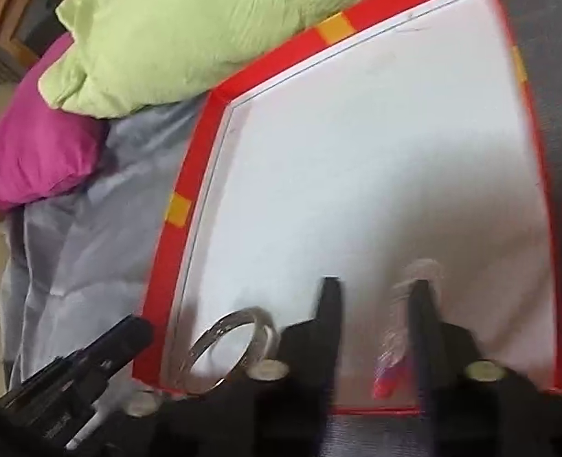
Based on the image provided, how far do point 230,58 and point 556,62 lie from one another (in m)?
0.30

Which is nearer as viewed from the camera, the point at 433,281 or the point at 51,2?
the point at 433,281

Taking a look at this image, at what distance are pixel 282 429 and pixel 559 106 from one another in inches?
7.41

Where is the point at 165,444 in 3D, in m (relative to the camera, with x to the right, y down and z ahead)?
(-0.024, 0.041, 0.072)

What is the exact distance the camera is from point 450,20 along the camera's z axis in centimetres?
23.8

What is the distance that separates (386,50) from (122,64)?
1.016 feet

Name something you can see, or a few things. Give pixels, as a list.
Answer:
- clear beaded bracelet [398, 350]

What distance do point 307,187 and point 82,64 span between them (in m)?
0.40

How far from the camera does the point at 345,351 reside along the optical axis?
0.626 feet

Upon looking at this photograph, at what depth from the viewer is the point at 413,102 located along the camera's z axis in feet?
0.75

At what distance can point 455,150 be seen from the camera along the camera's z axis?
0.631ft

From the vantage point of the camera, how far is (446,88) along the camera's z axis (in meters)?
0.21

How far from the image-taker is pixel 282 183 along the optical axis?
0.28m

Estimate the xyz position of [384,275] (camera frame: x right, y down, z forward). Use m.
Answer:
(0.048, 0.023, 0.192)

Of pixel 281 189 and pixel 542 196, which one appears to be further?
pixel 281 189

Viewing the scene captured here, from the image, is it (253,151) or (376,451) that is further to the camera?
(253,151)

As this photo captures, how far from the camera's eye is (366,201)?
0.720ft

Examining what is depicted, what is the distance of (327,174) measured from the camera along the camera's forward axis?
0.25 metres
